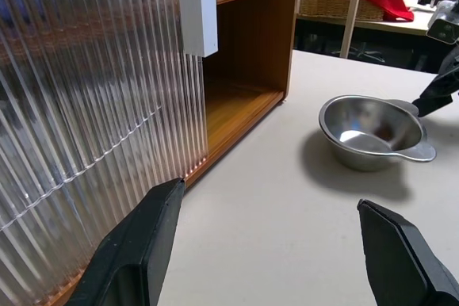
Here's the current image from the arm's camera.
would the metal dish at pixel (372, 131) be more than 20 cm across
Answer yes or no.

no

